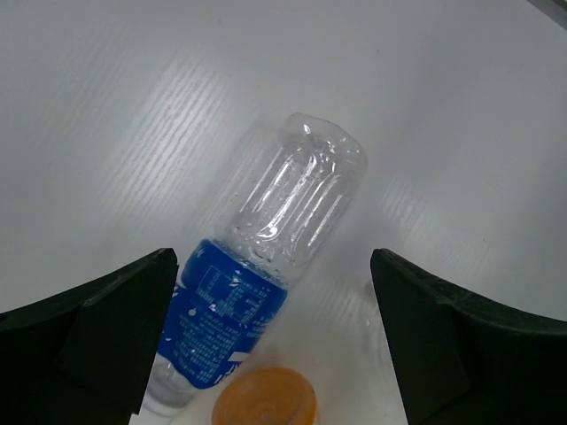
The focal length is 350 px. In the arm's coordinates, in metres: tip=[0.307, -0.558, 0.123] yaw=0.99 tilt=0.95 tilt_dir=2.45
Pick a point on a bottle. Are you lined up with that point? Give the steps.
Bottle: pixel (239, 274)
Where the gripper would land if lowered vertically: (255, 246)
Gap right in the picture ≈ -0.013 m
Gap up in the picture ≈ -0.012 m
Picture right, in the arm's axes = (cos(yaw), sin(yaw)) = (cos(0.99), sin(0.99)) = (0.549, 0.836)
Picture up, in the arm's axes = (-sin(yaw), cos(yaw)) = (-0.836, 0.549)
Move = gap right · picture right + gap up · picture up = -0.013 · (0.549, 0.836) + (-0.012) · (-0.836, 0.549) = (0.003, -0.017) m
New position = tip + move = (0.307, -0.558) + (0.003, -0.017) = (0.310, -0.575) m
Length of the move = √(0.003² + (-0.017)²) = 0.017 m
Lined up (within 0.02 m)? 0.017 < 0.02, so yes
